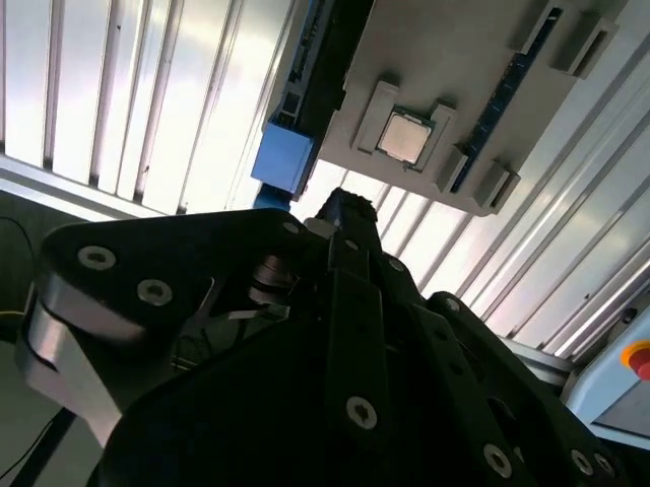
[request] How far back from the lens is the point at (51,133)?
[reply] 34.3cm
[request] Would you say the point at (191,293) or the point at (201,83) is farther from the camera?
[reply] The point at (201,83)
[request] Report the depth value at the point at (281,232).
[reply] 11.1cm
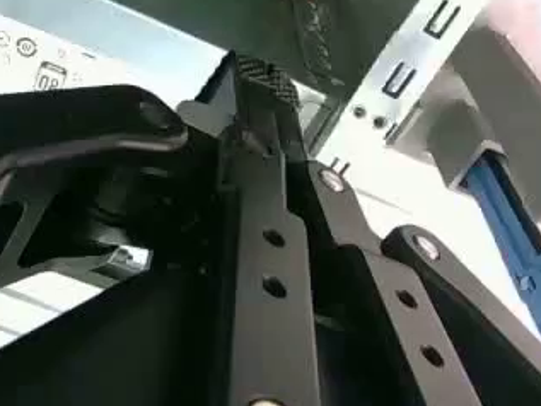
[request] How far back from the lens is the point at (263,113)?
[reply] 13.8cm
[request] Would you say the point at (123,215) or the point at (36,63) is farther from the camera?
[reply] The point at (36,63)
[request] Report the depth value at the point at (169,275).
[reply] 9.1cm
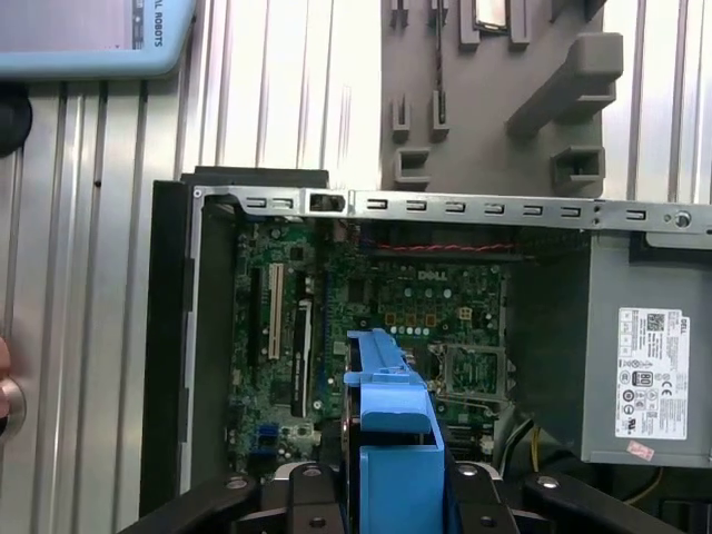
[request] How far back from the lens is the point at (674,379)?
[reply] 26.0cm
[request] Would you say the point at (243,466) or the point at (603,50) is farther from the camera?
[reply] The point at (243,466)
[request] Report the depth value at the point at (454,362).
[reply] 40.3cm
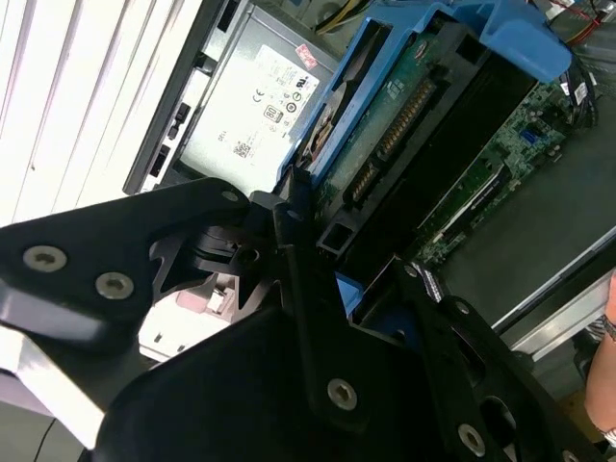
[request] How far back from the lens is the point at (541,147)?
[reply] 41.4cm
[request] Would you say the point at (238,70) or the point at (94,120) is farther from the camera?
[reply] The point at (94,120)
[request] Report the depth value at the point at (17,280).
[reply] 6.1cm
